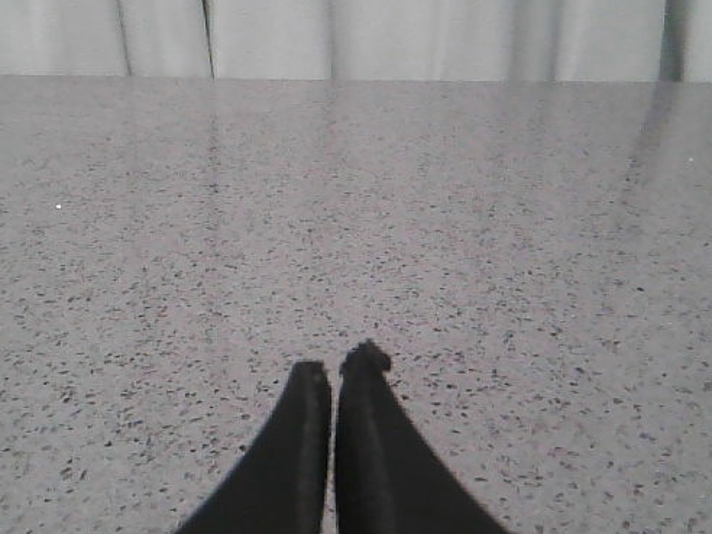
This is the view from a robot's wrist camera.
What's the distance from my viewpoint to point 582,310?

approximately 0.305 m

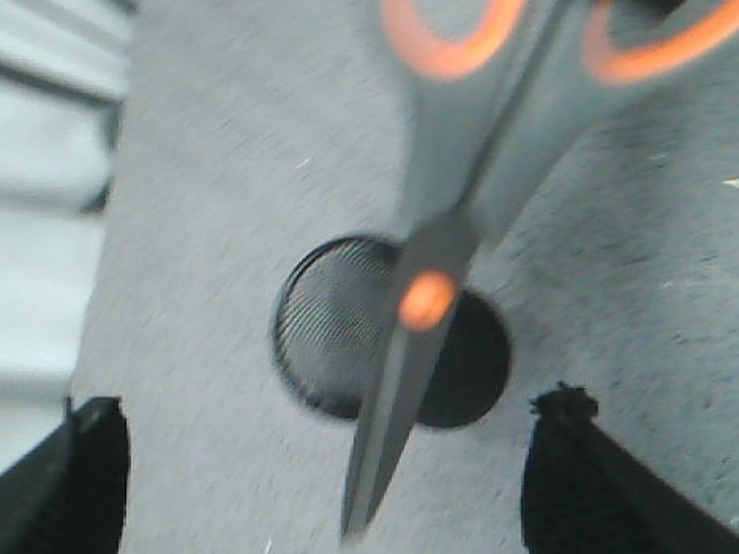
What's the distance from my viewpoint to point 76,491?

approximately 0.091 m

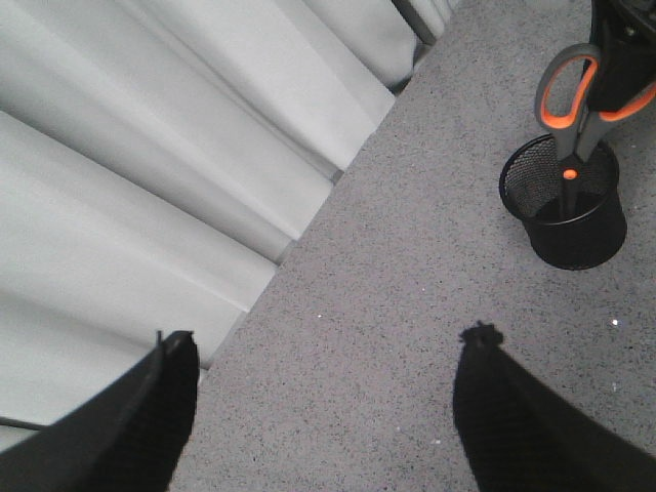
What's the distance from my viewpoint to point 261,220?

approximately 0.632 m

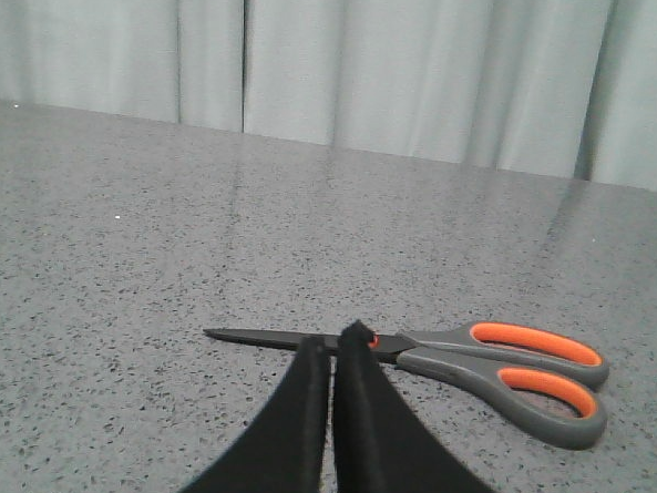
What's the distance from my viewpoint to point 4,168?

approximately 0.438 m

